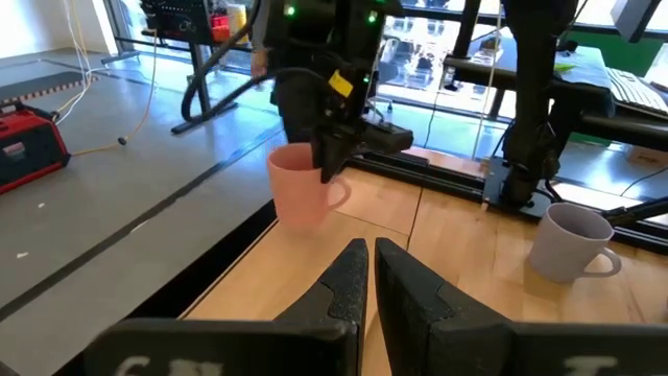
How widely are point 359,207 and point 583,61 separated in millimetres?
1093

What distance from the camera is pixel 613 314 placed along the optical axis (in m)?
0.49

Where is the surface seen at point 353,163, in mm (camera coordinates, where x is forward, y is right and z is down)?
(783, 38, -65)

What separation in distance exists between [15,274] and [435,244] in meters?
1.90

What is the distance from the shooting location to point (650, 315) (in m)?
0.49

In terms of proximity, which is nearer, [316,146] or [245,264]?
[316,146]

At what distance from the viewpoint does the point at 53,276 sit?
59.75 inches

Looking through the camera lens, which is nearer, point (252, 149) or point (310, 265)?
point (310, 265)

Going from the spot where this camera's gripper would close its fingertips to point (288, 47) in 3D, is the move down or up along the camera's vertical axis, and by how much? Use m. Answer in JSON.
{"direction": "up", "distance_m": 0.159}

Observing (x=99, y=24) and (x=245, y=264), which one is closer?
(x=245, y=264)

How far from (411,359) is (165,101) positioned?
3.74 meters

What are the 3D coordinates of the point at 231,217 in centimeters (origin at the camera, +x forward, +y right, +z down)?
(193.0, -60.4, 15.0)

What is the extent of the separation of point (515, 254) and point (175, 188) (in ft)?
6.70

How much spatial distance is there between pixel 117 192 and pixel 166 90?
6.193 ft

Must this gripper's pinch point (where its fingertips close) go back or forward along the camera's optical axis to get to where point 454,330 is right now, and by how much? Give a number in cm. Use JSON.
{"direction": "back", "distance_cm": 5.8}

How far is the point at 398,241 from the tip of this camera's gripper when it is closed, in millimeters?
456

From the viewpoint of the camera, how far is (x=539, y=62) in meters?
0.48

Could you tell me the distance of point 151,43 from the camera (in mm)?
3922

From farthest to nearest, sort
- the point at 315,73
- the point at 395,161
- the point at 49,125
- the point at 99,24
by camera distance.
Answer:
the point at 99,24
the point at 49,125
the point at 395,161
the point at 315,73

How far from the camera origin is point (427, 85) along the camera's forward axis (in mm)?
3475

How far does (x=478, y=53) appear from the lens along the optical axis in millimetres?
1162

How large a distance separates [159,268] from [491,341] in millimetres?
1802

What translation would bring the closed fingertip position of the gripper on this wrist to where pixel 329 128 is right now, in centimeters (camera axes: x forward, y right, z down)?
(27.1, -1.9, -8.9)

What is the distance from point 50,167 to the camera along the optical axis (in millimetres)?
2169

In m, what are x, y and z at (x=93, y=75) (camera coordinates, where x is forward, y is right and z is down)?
(3.749, -2.733, -1.300)

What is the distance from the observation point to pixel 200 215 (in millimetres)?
1931

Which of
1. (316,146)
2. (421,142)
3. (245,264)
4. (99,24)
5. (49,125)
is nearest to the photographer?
(316,146)
